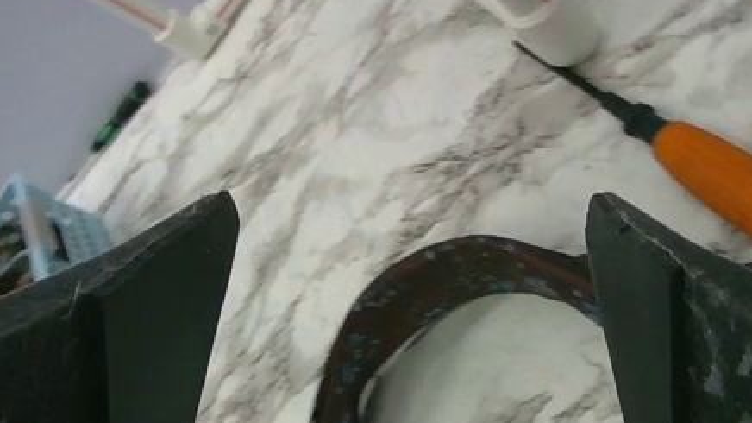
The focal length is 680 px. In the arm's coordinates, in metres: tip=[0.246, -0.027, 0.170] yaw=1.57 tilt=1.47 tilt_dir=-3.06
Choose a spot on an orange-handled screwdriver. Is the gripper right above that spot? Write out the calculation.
Orange-handled screwdriver: pixel (744, 190)
Spot straight below the gripper: (690, 356)
Error right in the image: about 0.040 m
Error up in the image: about 0.050 m
Image right, in the arm's axes = (cos(yaw), sin(yaw)) = (cos(1.57), sin(1.57)) = (0.001, 1.000)
Image up, in the arm's axes = (-sin(yaw), cos(yaw)) = (-1.000, 0.001)
Move = error right * image right + error up * image up = 0.040 * (0.001, 1.000) + 0.050 * (-1.000, 0.001) = (-0.050, 0.040) m
Target = tip + move = (0.246, -0.027) + (-0.050, 0.040) = (0.196, 0.013) m
Length of the move = sqrt((-0.050)^2 + 0.040^2) = 0.064 m
Lined up (within 0.02 m)? 0.064 >= 0.02, so no
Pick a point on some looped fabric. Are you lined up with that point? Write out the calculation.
Looped fabric: pixel (449, 273)
Spot straight below the gripper: (690, 356)
Error right in the image: about -0.094 m
Error up in the image: about 0.048 m
Image right, in the arm's axes = (cos(yaw), sin(yaw)) = (cos(1.57), sin(1.57)) = (0.001, 1.000)
Image up, in the arm's axes = (-sin(yaw), cos(yaw)) = (-1.000, 0.001)
Move = error right * image right + error up * image up = -0.094 * (0.001, 1.000) + 0.048 * (-1.000, 0.001) = (-0.048, -0.094) m
Target = tip + move = (0.246, -0.027) + (-0.048, -0.094) = (0.198, -0.121) m
Length of the move = sqrt((-0.048)^2 + (-0.094)^2) = 0.106 m
Lined up (within 0.02 m)? 0.106 >= 0.02, so no
